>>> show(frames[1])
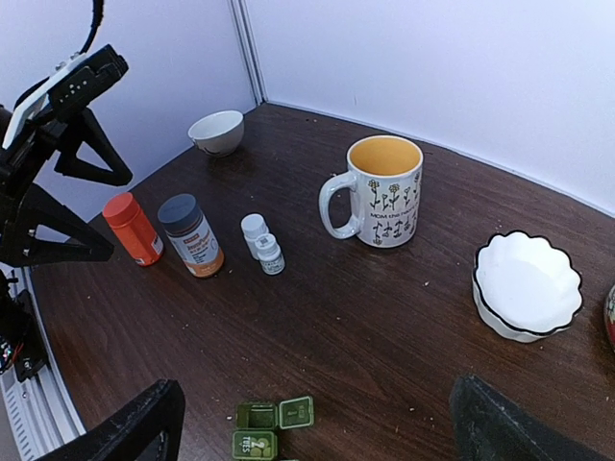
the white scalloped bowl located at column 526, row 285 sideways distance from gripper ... right by 25.5 centimeters
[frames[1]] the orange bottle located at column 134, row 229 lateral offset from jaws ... left by 24.8 centimeters
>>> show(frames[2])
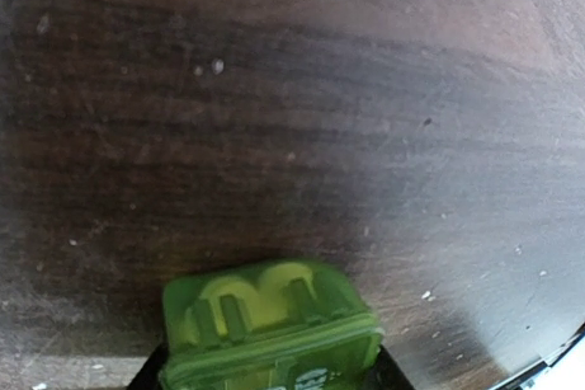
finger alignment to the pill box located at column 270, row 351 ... right by 0.0 centimeters, up by 2.7 centimeters
